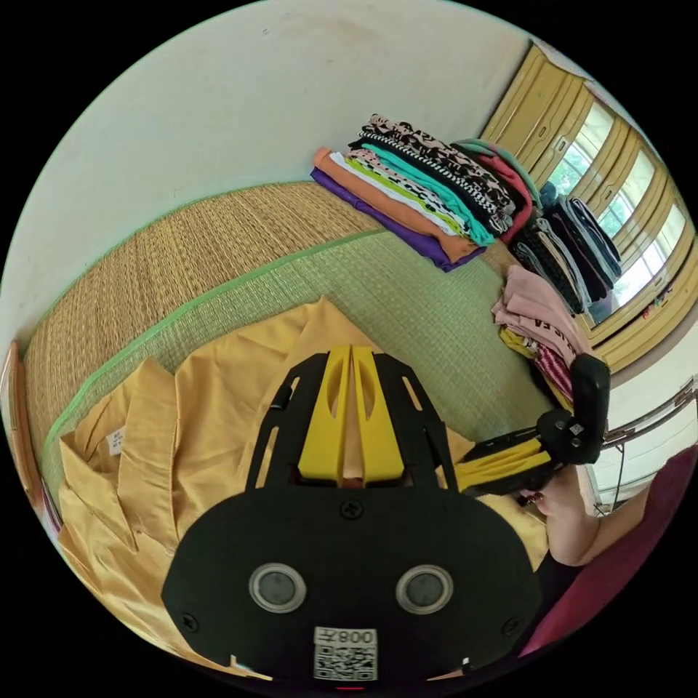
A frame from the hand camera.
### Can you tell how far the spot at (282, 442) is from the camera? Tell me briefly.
The spot at (282, 442) is at a depth of 6.9 cm.

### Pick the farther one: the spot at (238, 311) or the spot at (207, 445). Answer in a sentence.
Of the spot at (238, 311) and the spot at (207, 445), the more remote from the camera is the spot at (238, 311).

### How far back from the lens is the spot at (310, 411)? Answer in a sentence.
Along the camera's viewing axis, the spot at (310, 411) is 8.1 cm out.

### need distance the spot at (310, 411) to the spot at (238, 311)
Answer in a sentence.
The distance separating the spot at (310, 411) and the spot at (238, 311) is roughly 22.4 cm.

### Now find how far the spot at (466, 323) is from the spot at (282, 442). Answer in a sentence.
The spot at (282, 442) and the spot at (466, 323) are 40.0 cm apart.

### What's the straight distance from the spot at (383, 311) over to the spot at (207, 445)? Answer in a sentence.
Measured in 3D, the distance from the spot at (383, 311) to the spot at (207, 445) is 29.0 cm.

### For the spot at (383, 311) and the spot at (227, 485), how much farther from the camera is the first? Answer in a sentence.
The difference in camera distance, the spot at (383, 311) minus the spot at (227, 485), is 16.5 cm.

